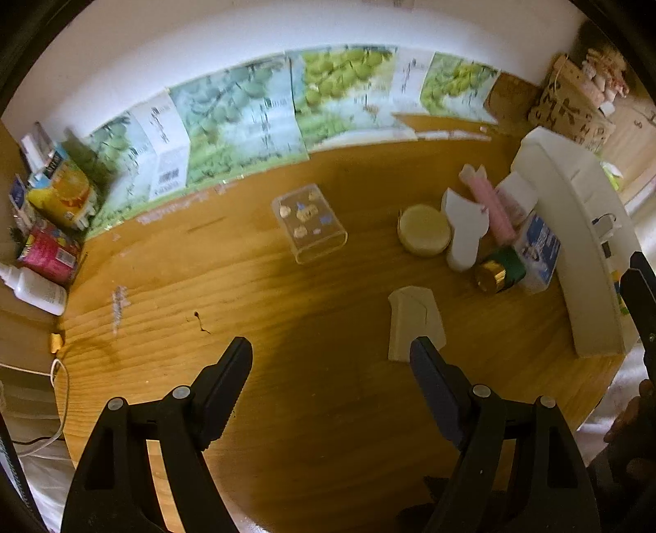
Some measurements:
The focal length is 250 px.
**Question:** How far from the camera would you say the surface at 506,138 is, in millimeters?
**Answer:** 317 millimeters or so.

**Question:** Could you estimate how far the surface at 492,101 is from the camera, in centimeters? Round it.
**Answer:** It's roughly 33 centimeters from the lens.

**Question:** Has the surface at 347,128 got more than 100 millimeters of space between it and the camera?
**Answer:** yep

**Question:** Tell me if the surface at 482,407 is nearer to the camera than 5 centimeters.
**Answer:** nope

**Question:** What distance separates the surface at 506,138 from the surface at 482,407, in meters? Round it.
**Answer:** Around 0.47 meters, point to point.

